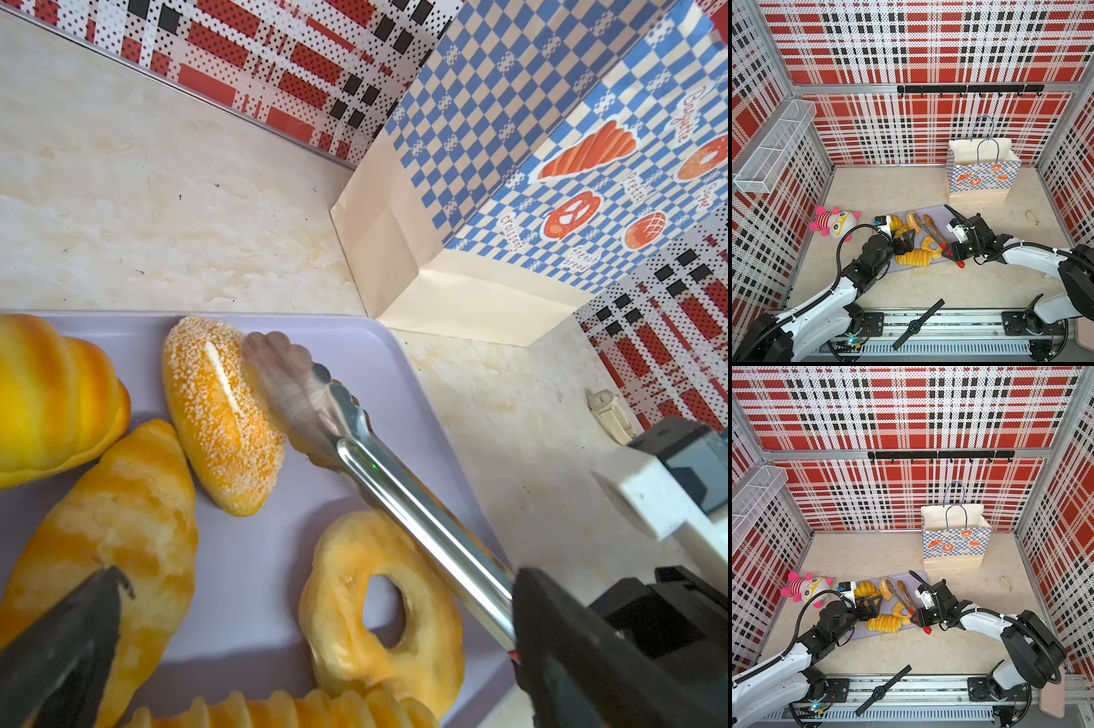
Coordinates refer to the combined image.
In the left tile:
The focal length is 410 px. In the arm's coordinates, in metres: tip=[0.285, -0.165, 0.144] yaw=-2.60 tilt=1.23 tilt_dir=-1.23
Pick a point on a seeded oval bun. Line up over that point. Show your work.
Seeded oval bun: pixel (221, 416)
Going straight down, the gripper lands at: (166, 665)
Error right in the image ≈ -0.007 m (measured in the arm's xy plane; from this camera angle, the point appears right of the landing spot)
Error up in the image ≈ 0.089 m
Image right, in the arm's axes = (cos(yaw), sin(yaw)) = (cos(-2.60), sin(-2.60)) = (-0.857, -0.516)
Image up, in the arm's axes = (-sin(yaw), cos(yaw)) = (0.516, -0.857)
Move = error right × image right + error up × image up = -0.007 × (-0.857, -0.516) + 0.089 × (0.516, -0.857) = (0.052, -0.073) m
Target = tip + move = (0.285, -0.165) + (0.052, -0.073) = (0.337, -0.238) m
Length of the move = √(0.052² + (-0.073)²) = 0.090 m
Lined up already (within 0.02 m)? 0.090 ≥ 0.02, so no
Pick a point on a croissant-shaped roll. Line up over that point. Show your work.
Croissant-shaped roll: pixel (115, 535)
Going straight down, the gripper lands at: (166, 665)
Error right in the image ≈ -0.038 m
Error up in the image ≈ 0.032 m
Image right, in the arm's axes = (cos(yaw), sin(yaw)) = (cos(-2.60), sin(-2.60)) = (-0.857, -0.516)
Image up, in the arm's axes = (-sin(yaw), cos(yaw)) = (0.516, -0.857)
Move = error right × image right + error up × image up = -0.038 × (-0.857, -0.516) + 0.032 × (0.516, -0.857) = (0.049, -0.008) m
Target = tip + move = (0.285, -0.165) + (0.049, -0.008) = (0.334, -0.173) m
Length of the move = √(0.049² + (-0.008)²) = 0.050 m
Lined up already (within 0.02 m)? 0.050 ≥ 0.02, so no
